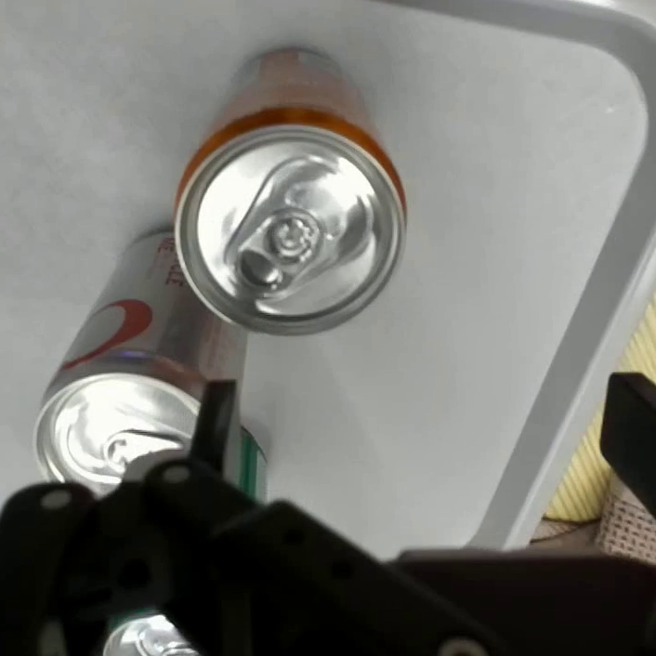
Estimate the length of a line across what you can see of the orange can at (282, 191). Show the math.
Real size ≈ 5.4 cm
Opposite edges: (201, 145), (398, 258)
Apparent size = √((398 - 201)² + (258 - 145)²) = 227 px
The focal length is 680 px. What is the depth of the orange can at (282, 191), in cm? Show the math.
Distance from the camera = focal length · real size / apparent size = 680 · 5.4 / 227 = 16.2 cm
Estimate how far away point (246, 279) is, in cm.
16.8
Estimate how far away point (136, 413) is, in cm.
18.4
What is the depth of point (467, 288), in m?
0.282
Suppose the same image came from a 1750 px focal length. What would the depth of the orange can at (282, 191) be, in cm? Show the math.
Distance from the camera = focal length · real size / apparent size = 1750 · 5.4 / 227 = 41.6 cm
